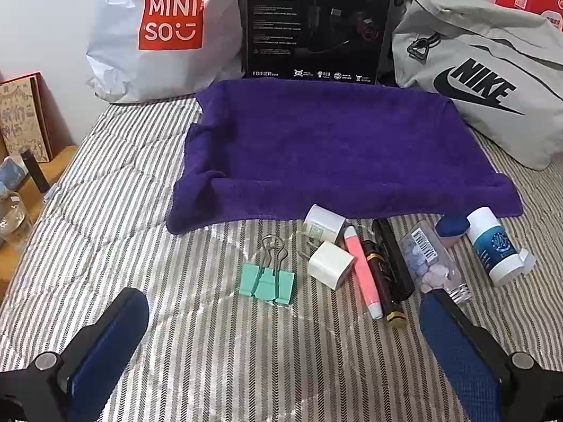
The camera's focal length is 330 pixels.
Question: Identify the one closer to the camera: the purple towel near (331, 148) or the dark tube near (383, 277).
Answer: The dark tube.

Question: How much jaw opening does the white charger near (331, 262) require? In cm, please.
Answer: 3.2 centimetres.

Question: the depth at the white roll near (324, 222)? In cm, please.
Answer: 27.5 centimetres.

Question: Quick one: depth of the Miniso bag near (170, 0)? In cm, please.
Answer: 32.9 centimetres.

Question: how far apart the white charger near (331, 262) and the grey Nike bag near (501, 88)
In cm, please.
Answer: 34.7 centimetres.

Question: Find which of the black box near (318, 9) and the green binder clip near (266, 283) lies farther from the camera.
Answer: The black box.

